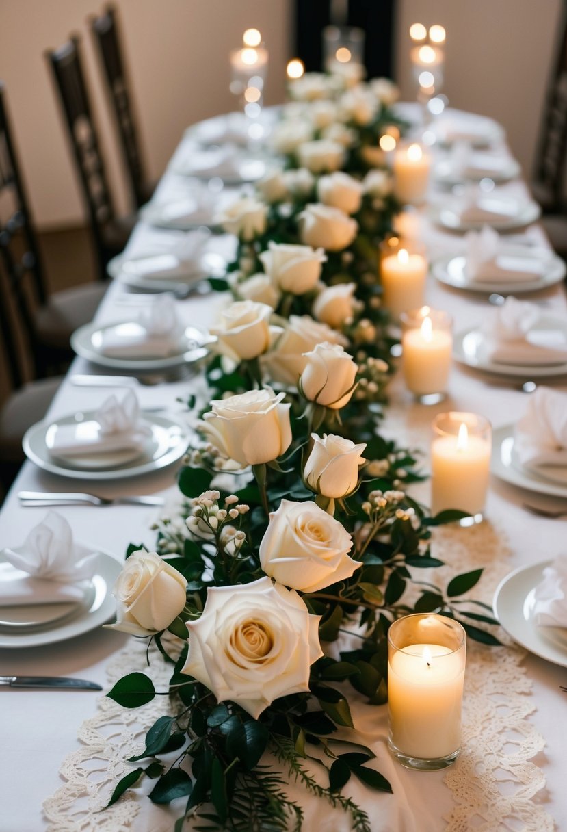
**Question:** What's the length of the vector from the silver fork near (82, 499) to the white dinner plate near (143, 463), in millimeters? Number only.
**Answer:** 108

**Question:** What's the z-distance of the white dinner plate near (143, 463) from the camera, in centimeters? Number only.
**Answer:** 208

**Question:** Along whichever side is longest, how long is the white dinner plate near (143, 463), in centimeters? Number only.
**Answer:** 23

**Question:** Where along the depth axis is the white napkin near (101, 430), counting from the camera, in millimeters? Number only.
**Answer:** 2098

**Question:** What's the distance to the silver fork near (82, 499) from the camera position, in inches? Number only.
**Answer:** 79

